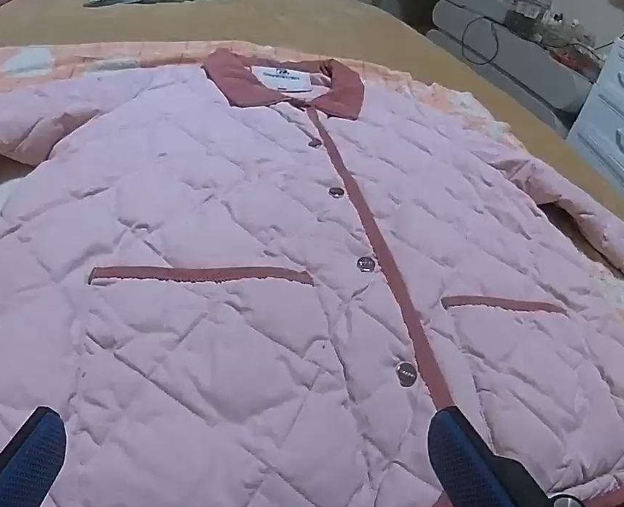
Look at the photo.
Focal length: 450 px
The spot at pixel x=97, y=80 sits 19.1 in from the camera.
In the depth comparison of the spot at pixel x=455, y=469 and the spot at pixel x=440, y=37, the closer one is the spot at pixel x=455, y=469.
Relative to the camera, the spot at pixel x=81, y=307 sits at a depth of 9.1 in.
The spot at pixel x=403, y=173 sits 18.8 in from the camera.
Along the camera's viewing axis, the spot at pixel x=285, y=415 is 8.6 in out.
The scene depth at the spot at pixel x=531, y=29 is 74.3 in.
